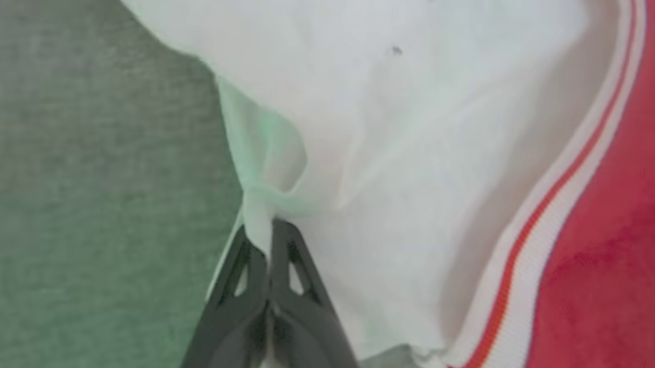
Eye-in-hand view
Measured from the camera, the point at (548, 163) is 13.2 centimetres away.
The distance separating the point at (55, 161) and the white sleeve at (407, 25) is roughly 10.0 centimetres.
The actual distance between the point at (421, 113) and the point at (273, 92) is close to 4.0 centimetres.
As the crow flies, the point at (259, 10) to the point at (632, 59) is 10.7 centimetres.
